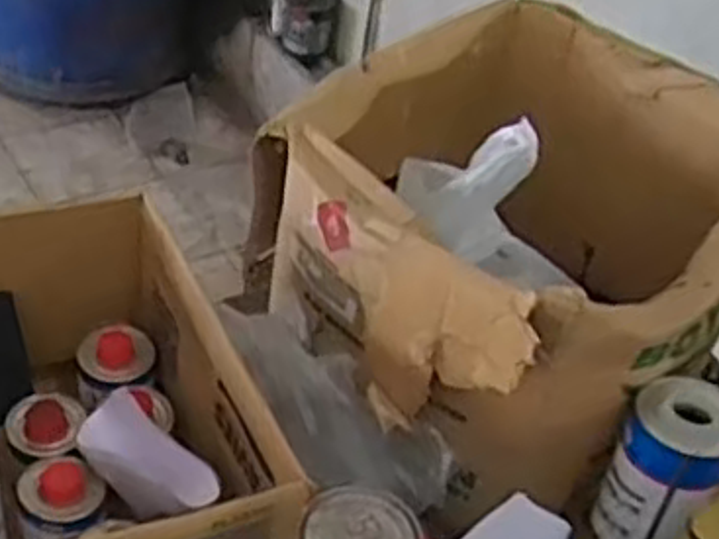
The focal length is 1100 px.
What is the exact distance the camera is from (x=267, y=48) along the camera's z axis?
8.806 ft

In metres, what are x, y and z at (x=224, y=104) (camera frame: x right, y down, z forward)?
(-0.349, -0.418, 2.837)

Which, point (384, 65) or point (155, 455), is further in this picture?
point (384, 65)

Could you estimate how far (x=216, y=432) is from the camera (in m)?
0.918

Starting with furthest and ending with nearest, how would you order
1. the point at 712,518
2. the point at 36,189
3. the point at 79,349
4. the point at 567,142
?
the point at 36,189
the point at 567,142
the point at 79,349
the point at 712,518

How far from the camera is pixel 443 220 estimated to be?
3.188ft

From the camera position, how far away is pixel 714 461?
2.790ft

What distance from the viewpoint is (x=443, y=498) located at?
941mm

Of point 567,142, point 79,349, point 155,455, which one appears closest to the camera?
point 155,455

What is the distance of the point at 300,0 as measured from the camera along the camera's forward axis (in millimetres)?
2565

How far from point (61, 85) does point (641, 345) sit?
2097mm

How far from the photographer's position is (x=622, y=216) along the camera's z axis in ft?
3.845

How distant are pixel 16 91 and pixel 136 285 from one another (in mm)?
1853

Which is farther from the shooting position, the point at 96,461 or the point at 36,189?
the point at 36,189

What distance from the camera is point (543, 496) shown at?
926mm

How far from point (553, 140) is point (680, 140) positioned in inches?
6.12

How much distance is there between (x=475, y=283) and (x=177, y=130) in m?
2.067

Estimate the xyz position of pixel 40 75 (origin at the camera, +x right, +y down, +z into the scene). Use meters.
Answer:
(-0.788, -0.479, 2.689)

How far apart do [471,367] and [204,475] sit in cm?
22.6

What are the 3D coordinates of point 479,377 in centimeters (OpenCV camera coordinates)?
(8.9, 8.2, 84.8)

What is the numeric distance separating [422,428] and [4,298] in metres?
0.384

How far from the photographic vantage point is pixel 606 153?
1.149m

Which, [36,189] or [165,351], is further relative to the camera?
[36,189]
